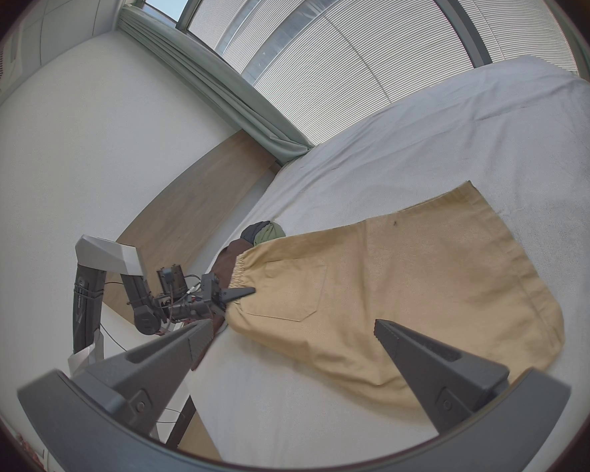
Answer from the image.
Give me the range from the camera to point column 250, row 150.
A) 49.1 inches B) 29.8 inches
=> A
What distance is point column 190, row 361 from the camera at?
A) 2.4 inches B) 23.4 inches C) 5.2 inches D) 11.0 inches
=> A
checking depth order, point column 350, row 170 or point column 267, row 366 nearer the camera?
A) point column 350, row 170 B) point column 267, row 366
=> B
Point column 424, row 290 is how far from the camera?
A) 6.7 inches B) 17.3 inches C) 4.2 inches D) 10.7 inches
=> A
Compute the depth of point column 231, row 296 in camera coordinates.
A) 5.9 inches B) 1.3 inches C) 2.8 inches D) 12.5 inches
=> D
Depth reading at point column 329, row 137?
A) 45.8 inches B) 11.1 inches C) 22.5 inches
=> A
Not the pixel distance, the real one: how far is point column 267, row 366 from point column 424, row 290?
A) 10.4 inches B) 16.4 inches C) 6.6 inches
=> A
